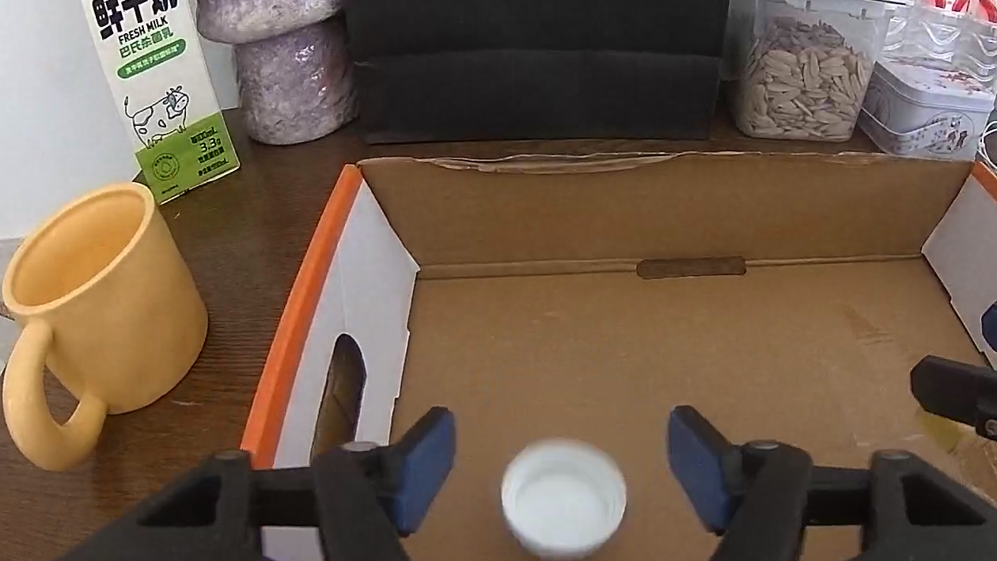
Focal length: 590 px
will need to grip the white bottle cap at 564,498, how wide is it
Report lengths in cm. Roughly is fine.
roughly 4 cm

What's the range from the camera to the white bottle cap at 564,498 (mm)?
roughly 191 mm

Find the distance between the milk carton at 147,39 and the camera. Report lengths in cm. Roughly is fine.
roughly 29 cm

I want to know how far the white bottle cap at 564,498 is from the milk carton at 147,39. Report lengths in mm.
roughly 368 mm

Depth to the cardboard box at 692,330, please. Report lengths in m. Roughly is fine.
roughly 0.27 m

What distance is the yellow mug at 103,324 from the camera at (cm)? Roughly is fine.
roughly 20 cm

